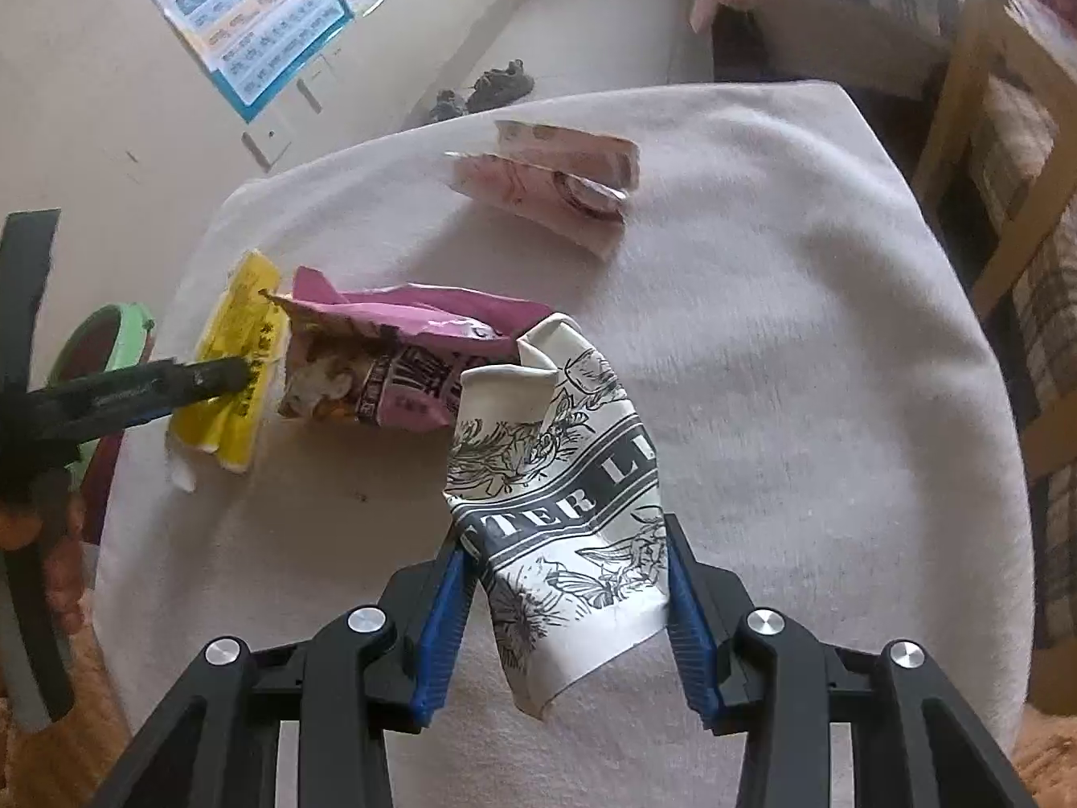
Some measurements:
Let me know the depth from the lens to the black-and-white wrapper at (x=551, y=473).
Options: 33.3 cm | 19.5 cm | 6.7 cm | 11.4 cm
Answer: 11.4 cm
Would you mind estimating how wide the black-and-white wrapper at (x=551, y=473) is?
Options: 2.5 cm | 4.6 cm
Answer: 4.6 cm
